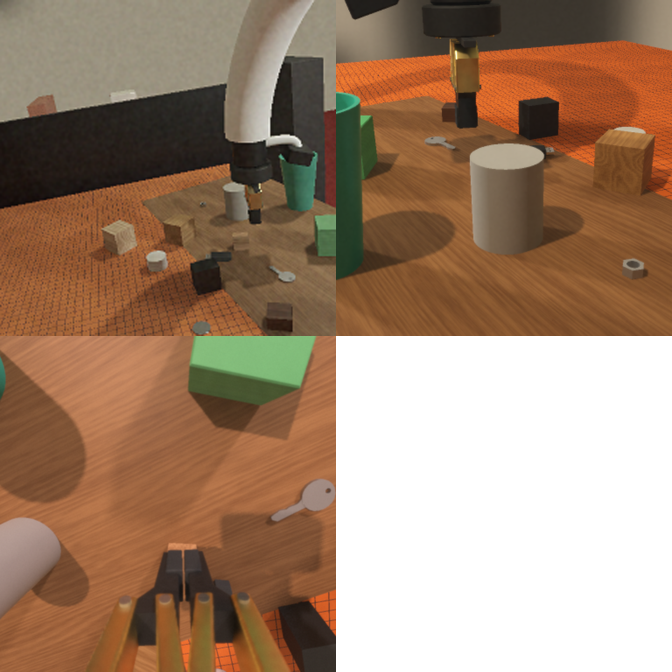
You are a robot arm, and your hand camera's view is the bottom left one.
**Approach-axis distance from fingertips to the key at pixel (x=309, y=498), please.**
4.4 centimeters

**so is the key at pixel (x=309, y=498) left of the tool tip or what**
no

